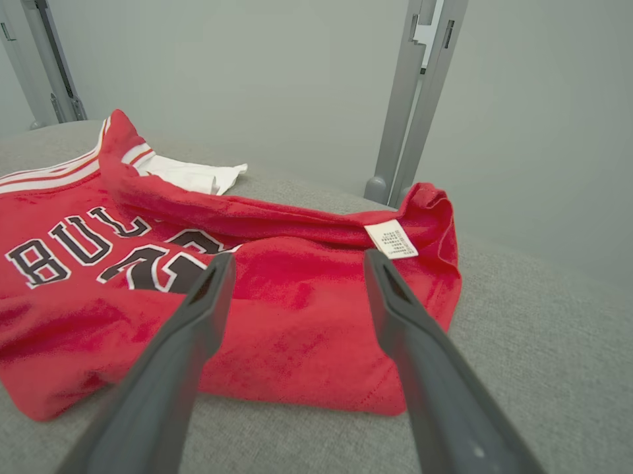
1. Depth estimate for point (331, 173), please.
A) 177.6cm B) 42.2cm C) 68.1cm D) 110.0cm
C
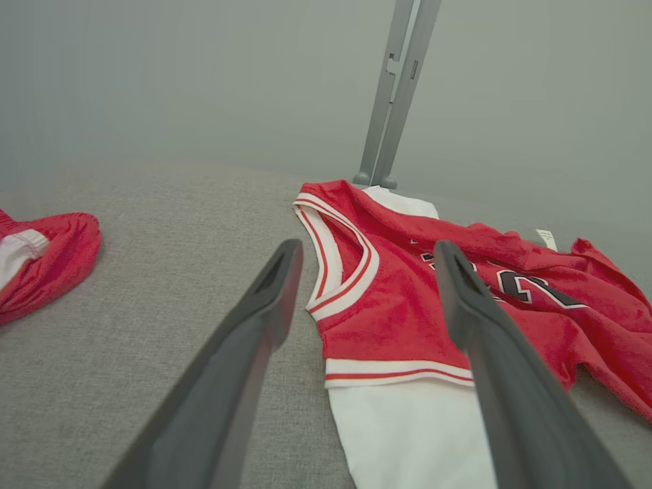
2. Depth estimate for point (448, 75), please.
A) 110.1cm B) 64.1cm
B
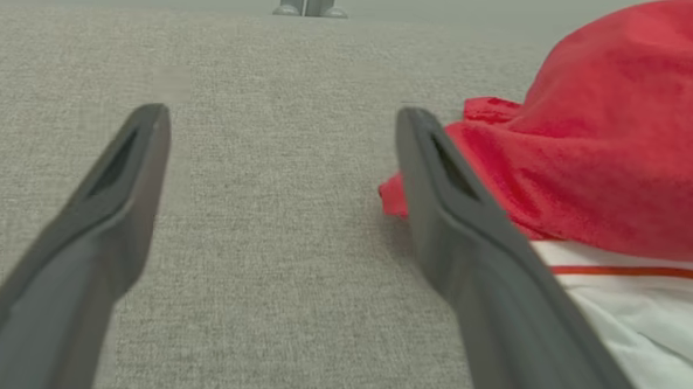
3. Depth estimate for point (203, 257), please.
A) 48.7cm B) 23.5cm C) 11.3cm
B
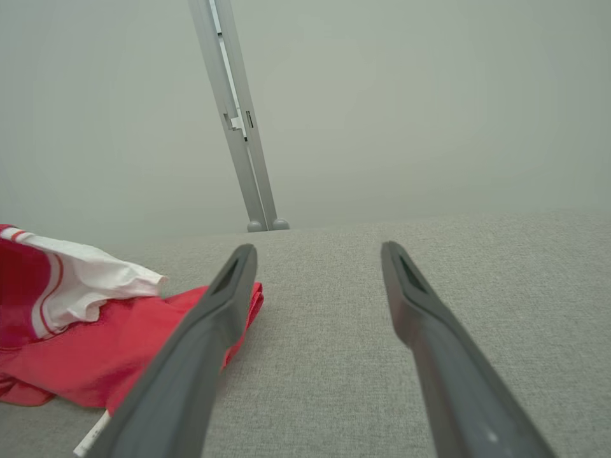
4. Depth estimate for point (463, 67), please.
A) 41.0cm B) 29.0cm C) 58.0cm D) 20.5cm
C
